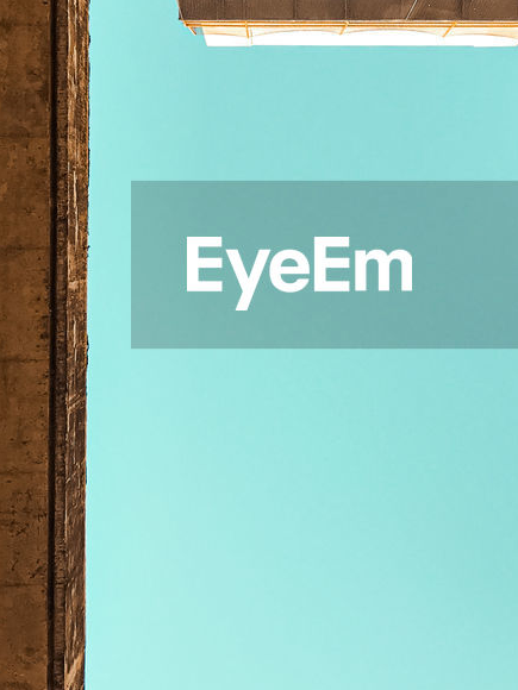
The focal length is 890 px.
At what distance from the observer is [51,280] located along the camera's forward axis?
9454 millimetres

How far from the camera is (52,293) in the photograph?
31.0ft

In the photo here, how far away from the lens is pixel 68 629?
10.0m

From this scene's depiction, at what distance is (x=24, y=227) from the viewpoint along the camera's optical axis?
935cm

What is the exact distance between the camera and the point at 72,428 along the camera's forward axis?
9.97 metres

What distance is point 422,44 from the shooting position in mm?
24930

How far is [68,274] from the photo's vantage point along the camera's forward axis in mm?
9518

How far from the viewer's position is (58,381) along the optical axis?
959 cm

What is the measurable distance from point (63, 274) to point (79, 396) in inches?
62.7

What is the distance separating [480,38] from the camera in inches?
939

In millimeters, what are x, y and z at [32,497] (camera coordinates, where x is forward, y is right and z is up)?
(9751, -2386, -1587)

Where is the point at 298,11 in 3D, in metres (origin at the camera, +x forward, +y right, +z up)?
(22.08, 1.01, 8.60)

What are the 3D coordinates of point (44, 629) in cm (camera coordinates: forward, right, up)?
(994, -227, -300)
